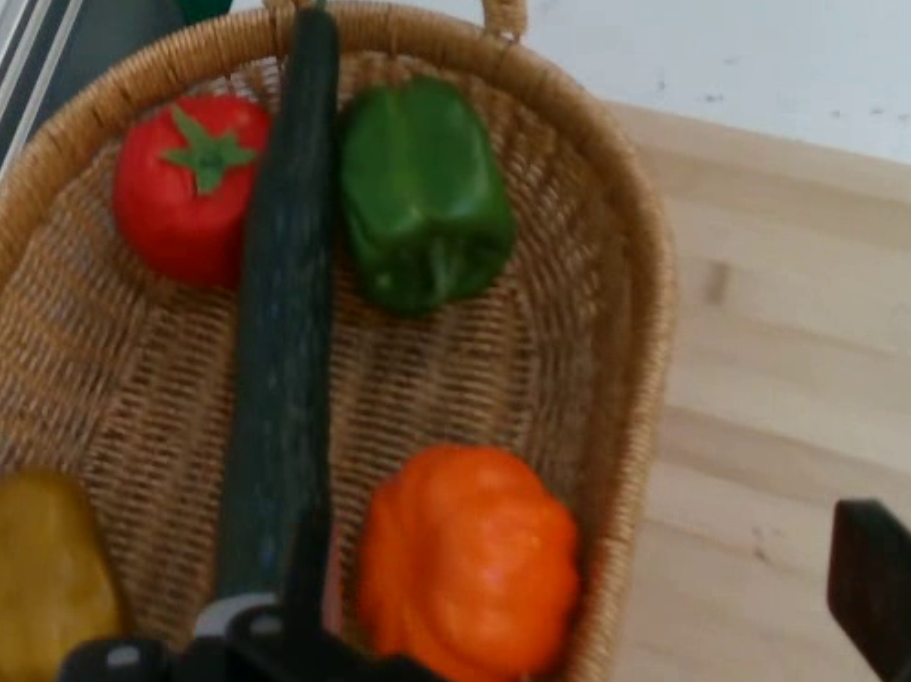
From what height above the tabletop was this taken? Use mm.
416
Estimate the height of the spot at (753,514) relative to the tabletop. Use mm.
0
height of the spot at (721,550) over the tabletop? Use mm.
0
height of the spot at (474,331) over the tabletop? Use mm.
18
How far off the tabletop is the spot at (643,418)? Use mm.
81
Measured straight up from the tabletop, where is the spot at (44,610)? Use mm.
70
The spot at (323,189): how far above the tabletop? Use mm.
95
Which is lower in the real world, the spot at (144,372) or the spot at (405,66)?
spot at (144,372)
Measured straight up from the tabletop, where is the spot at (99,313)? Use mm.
35
